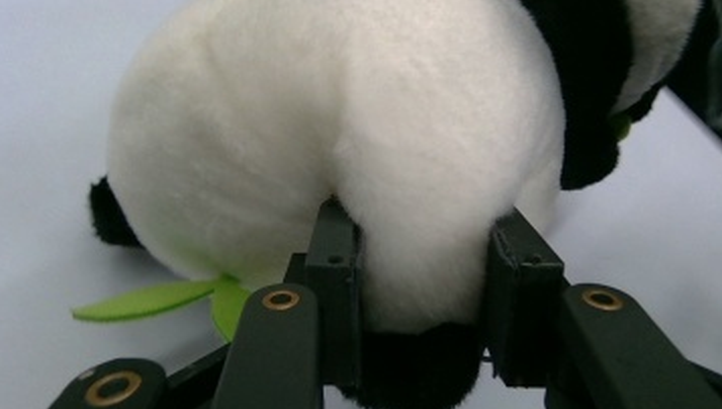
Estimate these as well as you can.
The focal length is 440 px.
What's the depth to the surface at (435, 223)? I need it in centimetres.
8.6 cm
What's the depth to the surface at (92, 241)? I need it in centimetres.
16.1 cm
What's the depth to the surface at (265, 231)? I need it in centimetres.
11.0 cm
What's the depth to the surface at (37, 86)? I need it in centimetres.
18.2 cm
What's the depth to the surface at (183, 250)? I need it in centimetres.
12.9 cm
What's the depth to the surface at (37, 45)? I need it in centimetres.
19.1 cm
